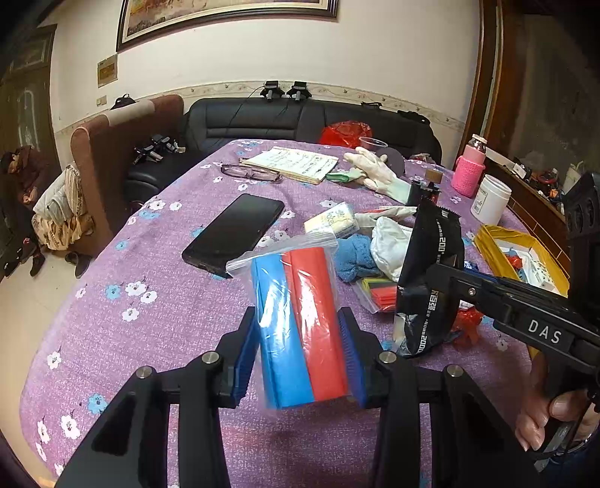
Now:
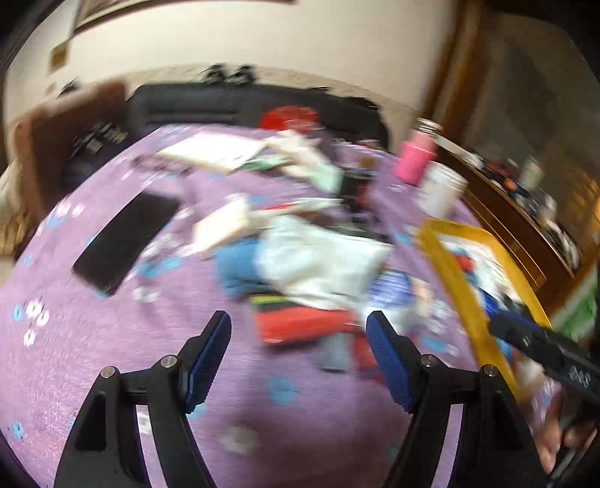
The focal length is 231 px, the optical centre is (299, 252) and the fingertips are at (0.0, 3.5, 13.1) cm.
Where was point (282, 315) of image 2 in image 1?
[390, 291]
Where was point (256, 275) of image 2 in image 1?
[369, 260]
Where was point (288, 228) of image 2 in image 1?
[390, 226]
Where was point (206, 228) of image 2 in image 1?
[313, 226]
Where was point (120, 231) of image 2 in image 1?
[233, 224]
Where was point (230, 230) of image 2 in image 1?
[337, 228]
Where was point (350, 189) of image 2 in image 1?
[421, 199]
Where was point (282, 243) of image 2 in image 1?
[386, 237]
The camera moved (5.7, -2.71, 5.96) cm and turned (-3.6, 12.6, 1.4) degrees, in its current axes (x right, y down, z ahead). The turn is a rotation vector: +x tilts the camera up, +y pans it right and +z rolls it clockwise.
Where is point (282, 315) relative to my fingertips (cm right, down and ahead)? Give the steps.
Match in image 1: (390, 291)
Lens distortion: too large to triangulate
Depth by eye ~ 17.6 cm
Right of the camera = (x - centre x) * depth / focal length = (282 - 299) * 17.6 / 231 = -1.3 cm
Down from the camera = (y - centre y) * depth / focal length = (315 - 252) * 17.6 / 231 = 4.8 cm
From the fingertips = (right, down, depth) - fingertips = (-1.3, 4.8, 17.6) - (0.0, 3.5, 13.1) = (-1.3, 1.3, 4.5) cm
Between the fingers? no
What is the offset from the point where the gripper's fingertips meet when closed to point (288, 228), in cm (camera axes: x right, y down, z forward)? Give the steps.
Match in image 1: (390, 226)
Lens distortion: too large to triangulate
Depth by eye ~ 20.9 cm
Right of the camera ~ -0.9 cm
Down from the camera ~ -2.3 cm
From the fingertips = (right, down, depth) - fingertips = (-0.9, -2.3, 20.9) - (0.0, 3.5, 13.1) = (-0.9, -5.8, 7.8) cm
Between the fingers? no
